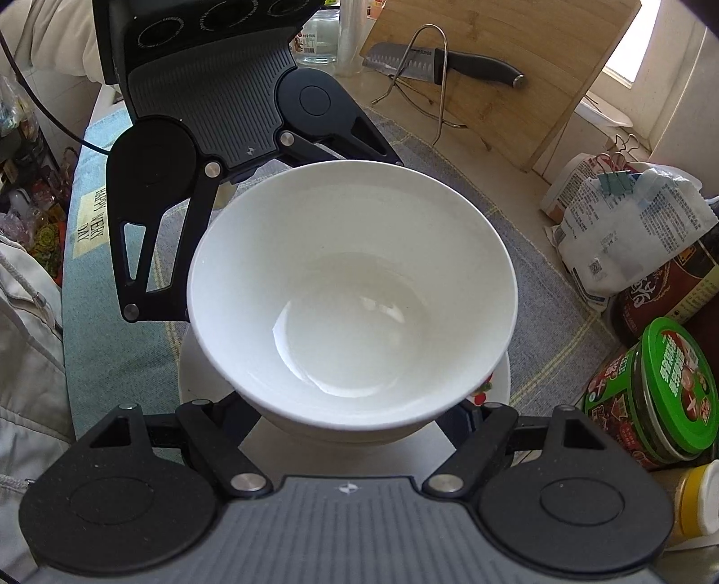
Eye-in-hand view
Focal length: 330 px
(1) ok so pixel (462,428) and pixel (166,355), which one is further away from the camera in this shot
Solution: pixel (166,355)
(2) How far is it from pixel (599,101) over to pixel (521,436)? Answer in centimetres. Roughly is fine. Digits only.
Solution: 46
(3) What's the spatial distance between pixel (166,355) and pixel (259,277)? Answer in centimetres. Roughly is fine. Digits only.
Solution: 13
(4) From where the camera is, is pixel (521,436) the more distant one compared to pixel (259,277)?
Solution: No
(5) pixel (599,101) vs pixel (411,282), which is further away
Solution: pixel (599,101)
